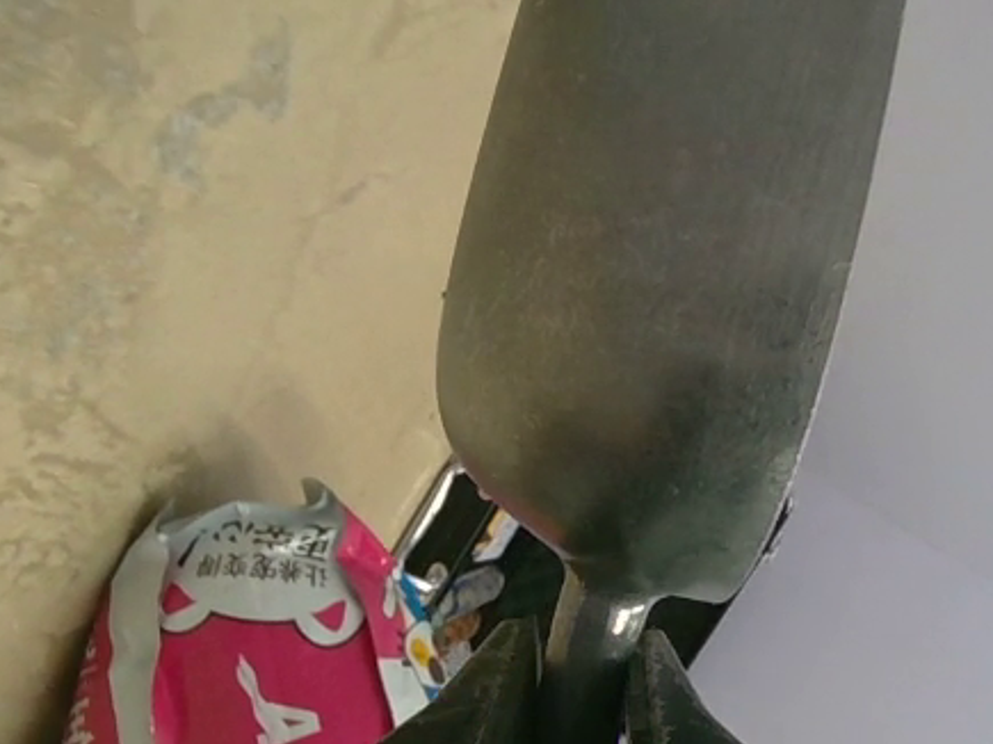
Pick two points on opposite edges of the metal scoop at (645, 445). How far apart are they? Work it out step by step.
True size ≈ 4.3 cm
Edges: (440, 397), (791, 480)
Size in pixels = √((791 − 440)² + (480 − 397)²) = 361 px
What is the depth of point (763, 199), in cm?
10.6
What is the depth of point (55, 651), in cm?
37.4
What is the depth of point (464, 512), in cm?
73.3
